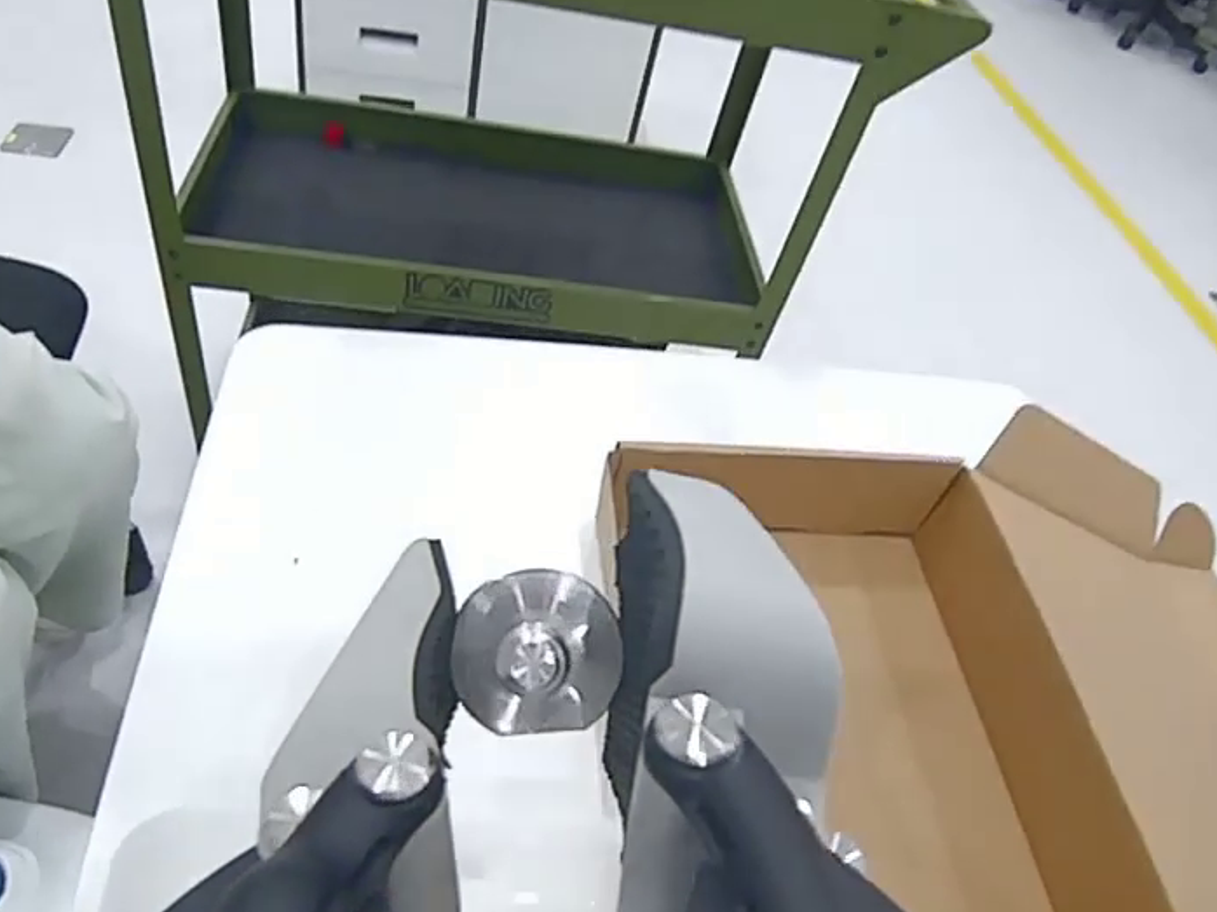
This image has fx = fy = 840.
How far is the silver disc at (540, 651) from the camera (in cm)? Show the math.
Real size ≈ 2.2 cm
Edges: (450, 657), (619, 646)
Size in the image = √((619 - 450)² + (657 - 646)²) = 169 px
Distance = focal length · real size / size in the image = 840 · 2.2 / 169 = 10.9 cm
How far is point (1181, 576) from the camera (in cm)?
56.8
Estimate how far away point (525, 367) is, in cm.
58.5
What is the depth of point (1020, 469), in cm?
49.4
